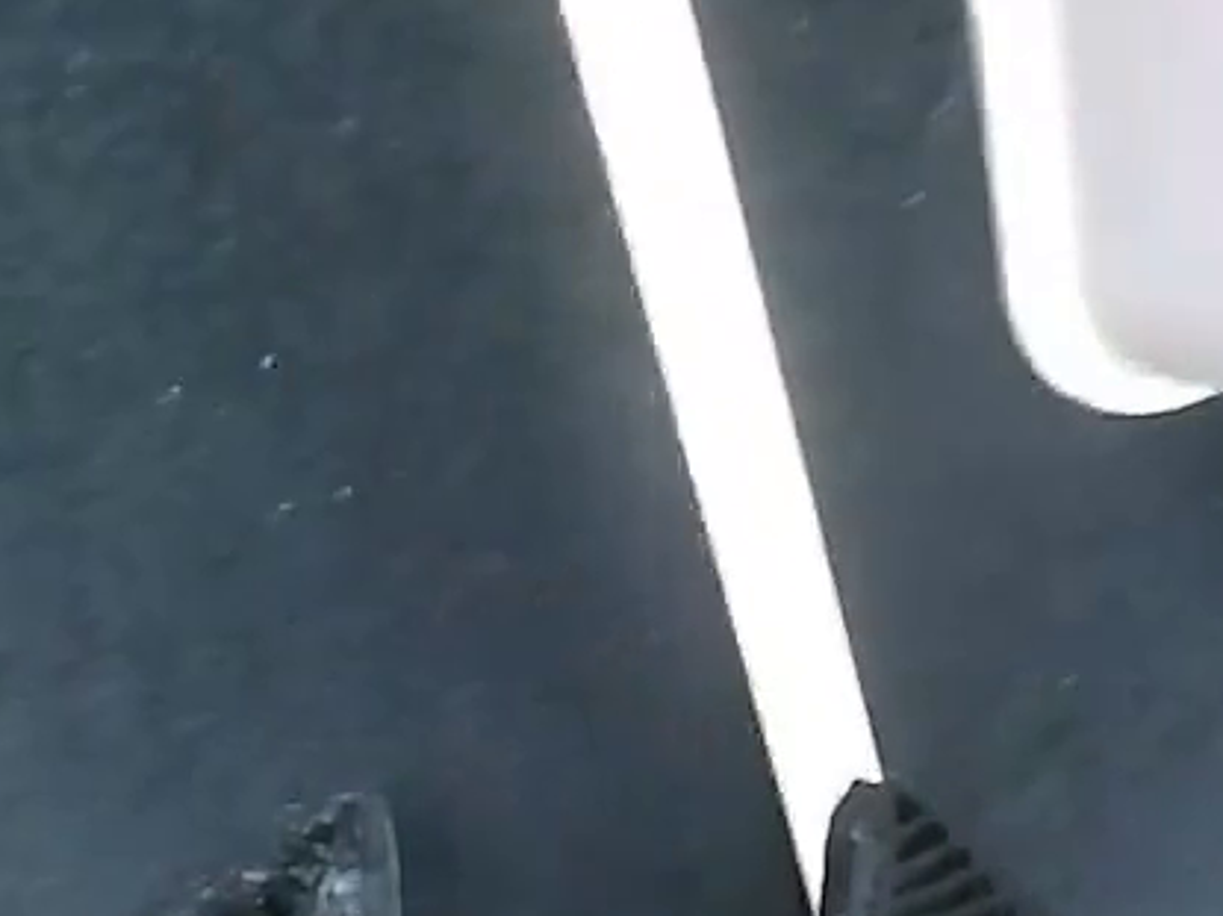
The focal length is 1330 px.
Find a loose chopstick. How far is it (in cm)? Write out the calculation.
Pixel: (705, 393)
Edge pixels: (672, 417), (786, 387)
Size in pixels = √((786 − 672)² + (417 − 387)²) = 118 px
True size ≈ 1.3 cm
Distance = focal length × true size ÷ size in pixels = 1330 × 1.3 ÷ 118 = 14.7 cm
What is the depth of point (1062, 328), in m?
0.14
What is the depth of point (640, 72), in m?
0.13
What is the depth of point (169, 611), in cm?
13.0
